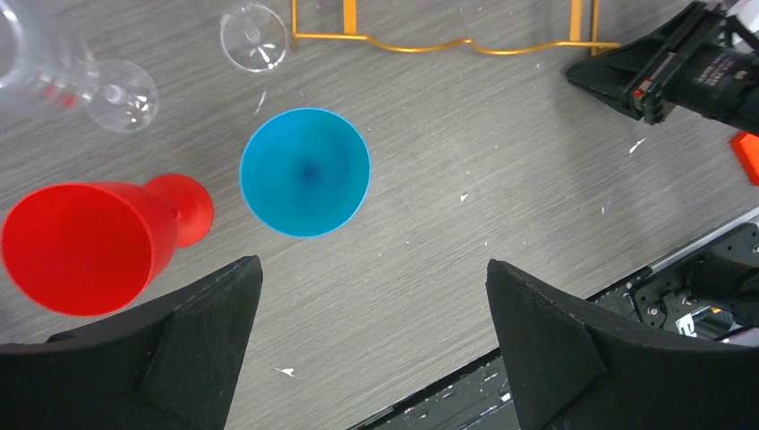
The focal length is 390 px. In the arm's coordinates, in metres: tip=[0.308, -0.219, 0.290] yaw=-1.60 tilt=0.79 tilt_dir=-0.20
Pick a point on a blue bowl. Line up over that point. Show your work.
Blue bowl: at (307, 161)
Spot straight below the gripper: (344, 228)
Offset right in the picture: about -0.023 m
Offset up in the picture: about 0.048 m
Picture right, in the arm's axes = (cos(yaw), sin(yaw)) = (cos(-1.60), sin(-1.60)) = (-0.029, -1.000)
Picture up, in the arm's axes = (-sin(yaw), cos(yaw)) = (1.000, -0.029)
Move = offset right * picture right + offset up * picture up = -0.023 * (-0.029, -1.000) + 0.048 * (1.000, -0.029) = (0.049, 0.022) m
Goal = tip + move = (0.308, -0.219) + (0.049, 0.022) = (0.357, -0.197) m
Distance to move = sqrt(0.049^2 + 0.022^2) = 0.054 m
Lined up to begin with (within 0.02 m)? 0.054 >= 0.02, so no
